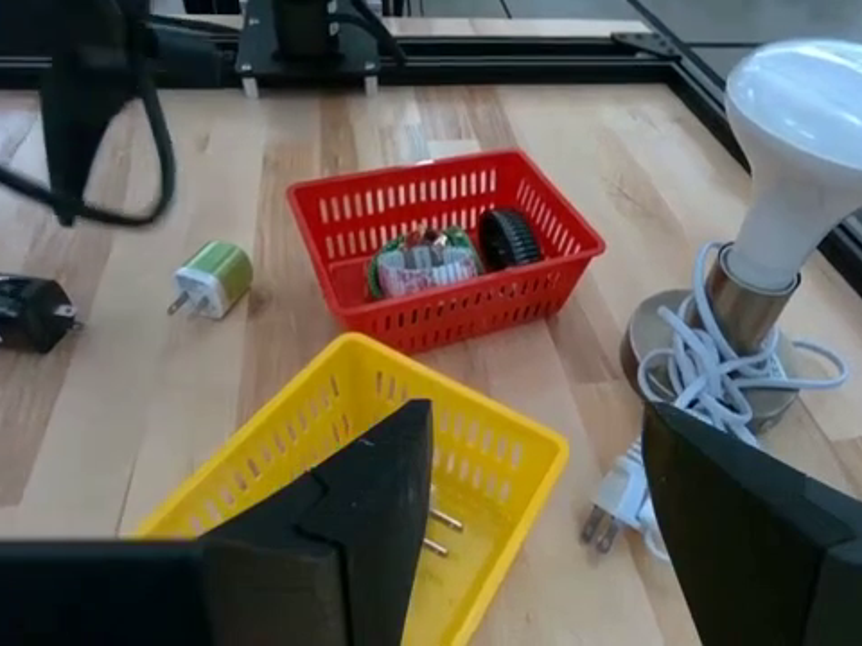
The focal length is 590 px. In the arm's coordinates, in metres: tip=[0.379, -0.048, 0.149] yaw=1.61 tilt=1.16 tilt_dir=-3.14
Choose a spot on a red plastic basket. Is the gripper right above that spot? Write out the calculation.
Red plastic basket: pixel (358, 209)
Spot straight below the gripper: (490, 627)
Error right in the image: about -0.080 m
Error up in the image: about 0.242 m
Image right, in the arm's axes = (cos(yaw), sin(yaw)) = (cos(1.61), sin(1.61)) = (-0.039, 0.999)
Image up, in the arm's axes = (-sin(yaw), cos(yaw)) = (-0.999, -0.039)
Move = error right * image right + error up * image up = -0.080 * (-0.039, 0.999) + 0.242 * (-0.999, -0.039) = (-0.239, -0.089) m
Target = tip + move = (0.379, -0.048) + (-0.239, -0.089) = (0.140, -0.137) m
Distance to move = sqrt((-0.239)^2 + (-0.089)^2) = 0.255 m
Lined up (within 0.02 m)? 0.255 >= 0.02, so no
